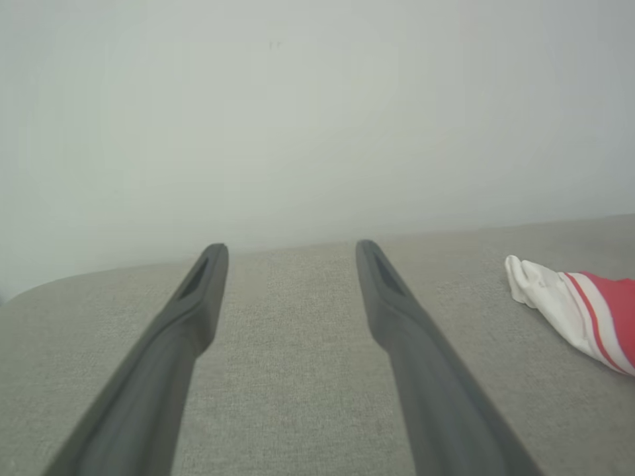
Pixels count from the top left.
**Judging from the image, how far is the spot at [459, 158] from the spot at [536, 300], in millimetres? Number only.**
364

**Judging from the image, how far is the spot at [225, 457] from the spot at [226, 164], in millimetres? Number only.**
446

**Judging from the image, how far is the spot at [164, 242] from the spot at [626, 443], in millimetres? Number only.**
638

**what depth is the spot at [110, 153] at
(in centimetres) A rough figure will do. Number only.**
52

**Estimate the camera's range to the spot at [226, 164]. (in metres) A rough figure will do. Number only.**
0.54

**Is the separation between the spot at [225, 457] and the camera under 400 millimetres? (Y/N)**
Y

